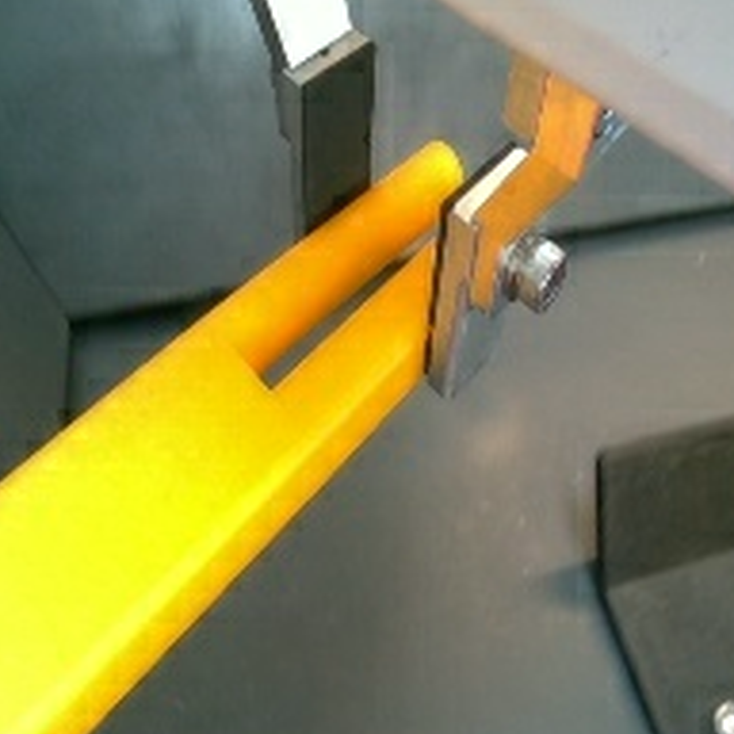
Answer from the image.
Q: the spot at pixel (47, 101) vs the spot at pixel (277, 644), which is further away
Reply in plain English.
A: From the camera's viewpoint, the farther of the spot at pixel (47, 101) and the spot at pixel (277, 644) is the spot at pixel (47, 101).
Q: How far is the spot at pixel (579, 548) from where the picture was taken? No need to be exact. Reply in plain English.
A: The depth of the spot at pixel (579, 548) is 0.24 m.
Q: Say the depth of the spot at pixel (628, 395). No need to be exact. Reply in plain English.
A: In this image, the depth of the spot at pixel (628, 395) is roughly 0.29 m.
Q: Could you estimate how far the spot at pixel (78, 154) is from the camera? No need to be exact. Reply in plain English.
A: The spot at pixel (78, 154) appears at a camera distance of 0.28 m.
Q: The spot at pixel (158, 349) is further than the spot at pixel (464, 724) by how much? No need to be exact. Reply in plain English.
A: From the camera, the spot at pixel (158, 349) is more distant than the spot at pixel (464, 724) by 0.08 m.
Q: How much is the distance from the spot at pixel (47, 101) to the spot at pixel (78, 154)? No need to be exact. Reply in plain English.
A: distance from the spot at pixel (47, 101) to the spot at pixel (78, 154) is roughly 0.02 m
